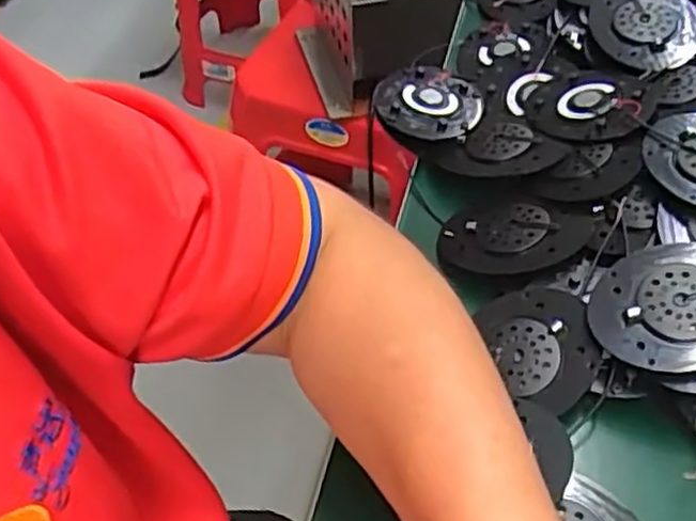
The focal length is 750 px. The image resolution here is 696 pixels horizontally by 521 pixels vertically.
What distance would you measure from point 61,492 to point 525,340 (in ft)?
0.71

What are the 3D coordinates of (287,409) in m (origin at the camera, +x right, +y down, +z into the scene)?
(-0.045, 0.114, 0.572)

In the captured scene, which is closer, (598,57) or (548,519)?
(548,519)

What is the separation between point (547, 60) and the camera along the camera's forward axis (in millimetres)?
511

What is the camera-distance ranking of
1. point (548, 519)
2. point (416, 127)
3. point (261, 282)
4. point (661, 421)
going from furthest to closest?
point (416, 127), point (661, 421), point (261, 282), point (548, 519)

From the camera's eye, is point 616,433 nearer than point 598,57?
Yes

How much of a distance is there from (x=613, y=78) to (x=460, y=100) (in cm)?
9.9

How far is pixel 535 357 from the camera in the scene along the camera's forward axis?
359 mm

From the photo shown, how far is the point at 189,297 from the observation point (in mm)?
267

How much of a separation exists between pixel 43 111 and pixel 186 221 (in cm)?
5.3

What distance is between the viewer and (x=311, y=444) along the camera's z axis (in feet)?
1.88

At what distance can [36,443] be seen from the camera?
24.9 cm

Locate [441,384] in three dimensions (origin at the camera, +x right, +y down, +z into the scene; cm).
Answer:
(3.2, 4.3, 25.4)

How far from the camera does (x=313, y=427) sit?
1.869ft

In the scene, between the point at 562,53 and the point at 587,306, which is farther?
the point at 562,53

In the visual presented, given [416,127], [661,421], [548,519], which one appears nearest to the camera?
[548,519]

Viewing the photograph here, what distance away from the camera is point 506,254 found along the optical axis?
0.40 m

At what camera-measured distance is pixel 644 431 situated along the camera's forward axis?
0.35 metres

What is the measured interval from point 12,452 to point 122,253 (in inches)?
2.75

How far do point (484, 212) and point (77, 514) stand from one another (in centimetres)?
26.5

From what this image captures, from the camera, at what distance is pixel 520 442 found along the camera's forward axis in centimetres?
24.6

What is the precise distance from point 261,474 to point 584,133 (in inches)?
13.83

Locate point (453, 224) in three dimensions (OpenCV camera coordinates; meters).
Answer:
(0.062, -0.021, 0.430)
